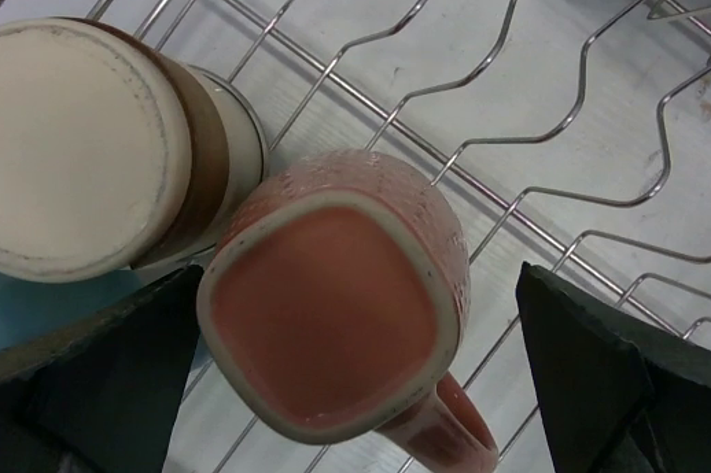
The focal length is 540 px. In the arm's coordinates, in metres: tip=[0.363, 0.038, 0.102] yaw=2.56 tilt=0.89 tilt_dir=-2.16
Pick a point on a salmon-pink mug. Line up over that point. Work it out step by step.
Salmon-pink mug: pixel (336, 311)
Where the gripper would land: (356, 307)
Gap right in the picture ≈ -0.004 m
Gap up in the picture ≈ 0.004 m
Picture right, in the arm's axes = (cos(yaw), sin(yaw)) = (cos(2.56), sin(2.56)) = (-0.836, 0.549)
Picture up, in the arm's axes = (-sin(yaw), cos(yaw)) = (-0.549, -0.836)
Move = gap right × picture right + gap up × picture up = -0.004 × (-0.836, 0.549) + 0.004 × (-0.549, -0.836) = (0.001, -0.006) m
Goal = tip + move = (0.363, 0.038) + (0.001, -0.006) = (0.364, 0.032) m
Distance to move = √(0.001² + (-0.006)²) = 0.006 m
Lined up already (within 0.02 m)? 0.006 < 0.02, so yes
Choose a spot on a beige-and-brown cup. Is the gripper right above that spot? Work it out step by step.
Beige-and-brown cup: pixel (62, 147)
Where the gripper would land: (356, 307)
Gap right in the picture ≈ -0.069 m
Gap up in the picture ≈ 0.040 m
Picture right, in the arm's axes = (cos(yaw), sin(yaw)) = (cos(2.56), sin(2.56)) = (-0.836, 0.549)
Picture up, in the arm's axes = (-sin(yaw), cos(yaw)) = (-0.549, -0.836)
Move = gap right × picture right + gap up × picture up = -0.069 × (-0.836, 0.549) + 0.040 × (-0.549, -0.836) = (0.036, -0.071) m
Goal = tip + move = (0.363, 0.038) + (0.036, -0.071) = (0.399, -0.033) m
Distance to move = √(0.036² + (-0.071)²) = 0.080 m
Lined up (within 0.02 m)? 0.080 ≥ 0.02, so no
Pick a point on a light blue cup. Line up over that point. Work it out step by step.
Light blue cup: pixel (7, 318)
Where the gripper would land: (356, 307)
Gap right in the picture ≈ -0.088 m
Gap up in the picture ≈ -0.001 m
Picture right, in the arm's axes = (cos(yaw), sin(yaw)) = (cos(2.56), sin(2.56)) = (-0.836, 0.549)
Picture up, in the arm's axes = (-sin(yaw), cos(yaw)) = (-0.549, -0.836)
Move = gap right × picture right + gap up × picture up = -0.088 × (-0.836, 0.549) + (-0.001) × (-0.549, -0.836) = (0.074, -0.047) m
Goal = tip + move = (0.363, 0.038) + (0.074, -0.047) = (0.437, -0.009) m
Distance to move = √(0.074² + (-0.047)²) = 0.088 m
Lined up already (within 0.02 m)? 0.088 ≥ 0.02, so no
